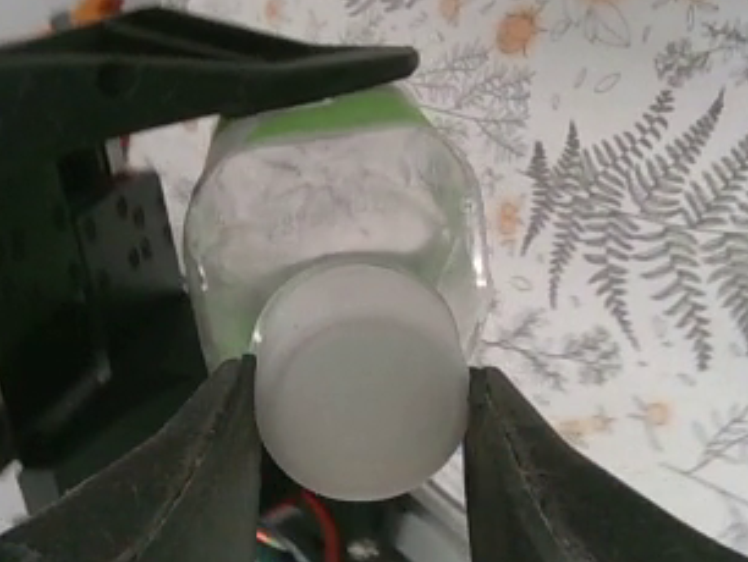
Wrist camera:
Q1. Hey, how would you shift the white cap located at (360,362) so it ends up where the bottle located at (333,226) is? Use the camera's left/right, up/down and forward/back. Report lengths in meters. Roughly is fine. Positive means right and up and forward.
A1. -0.01, +0.02, +0.03

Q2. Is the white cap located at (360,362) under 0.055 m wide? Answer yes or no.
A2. yes

